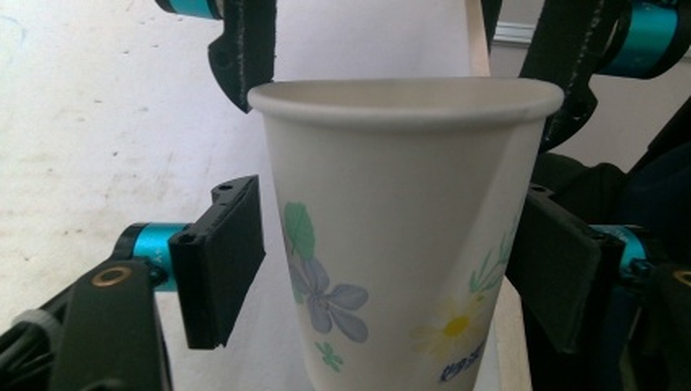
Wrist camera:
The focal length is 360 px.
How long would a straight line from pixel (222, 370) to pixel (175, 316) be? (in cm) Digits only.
3.2
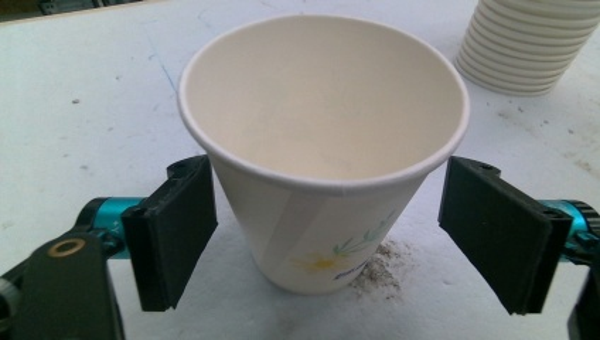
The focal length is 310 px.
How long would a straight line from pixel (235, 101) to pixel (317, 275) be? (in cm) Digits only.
6.0
